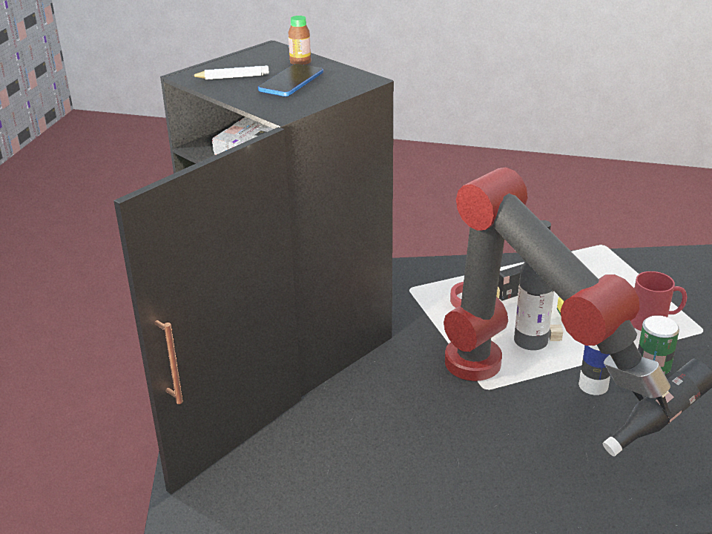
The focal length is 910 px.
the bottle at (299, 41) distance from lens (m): 1.78
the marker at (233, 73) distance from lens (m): 1.74
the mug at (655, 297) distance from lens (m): 2.00
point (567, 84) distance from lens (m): 4.27
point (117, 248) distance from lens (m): 3.77
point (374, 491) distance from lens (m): 1.67
